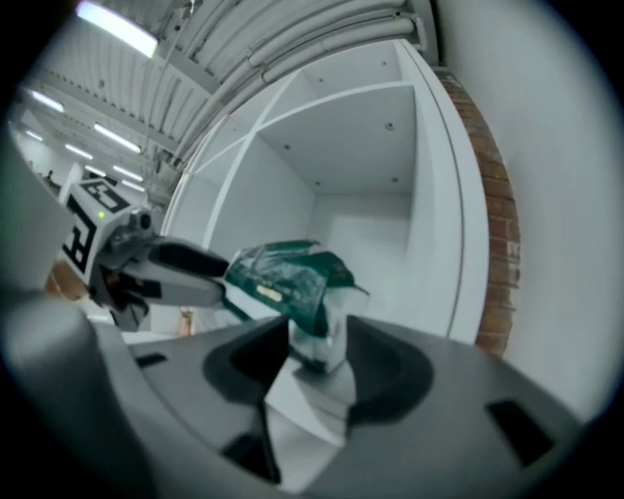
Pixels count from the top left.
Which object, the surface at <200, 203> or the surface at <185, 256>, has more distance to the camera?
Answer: the surface at <200, 203>
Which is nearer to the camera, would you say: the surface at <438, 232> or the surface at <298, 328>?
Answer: the surface at <438, 232>
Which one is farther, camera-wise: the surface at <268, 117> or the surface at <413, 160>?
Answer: the surface at <268, 117>
